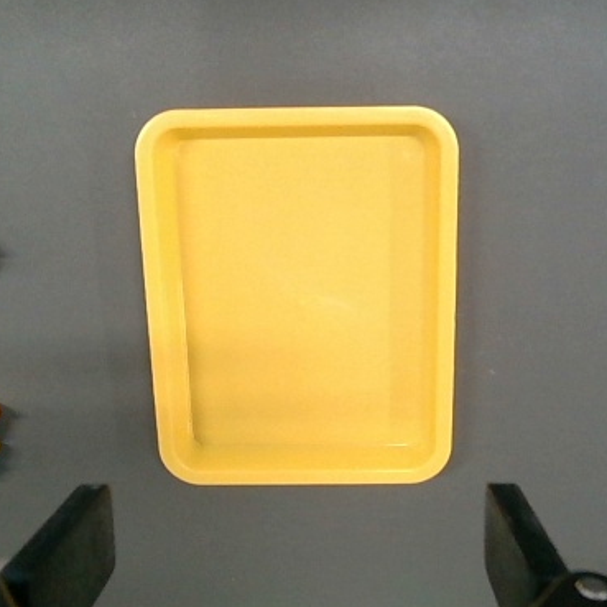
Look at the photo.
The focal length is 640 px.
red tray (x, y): Can't see any red tray.
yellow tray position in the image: column 296, row 296
